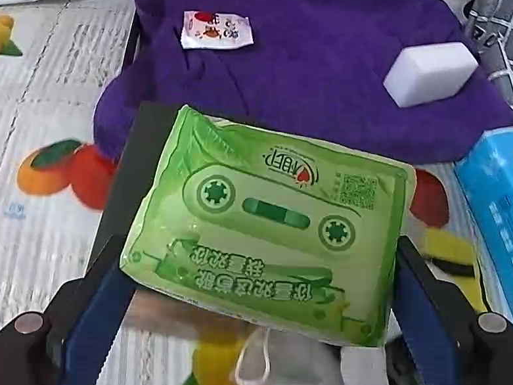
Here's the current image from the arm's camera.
more remote of the purple towel and the green tissue pack ... The purple towel.
the green tissue pack physical width ... 0.07 meters.
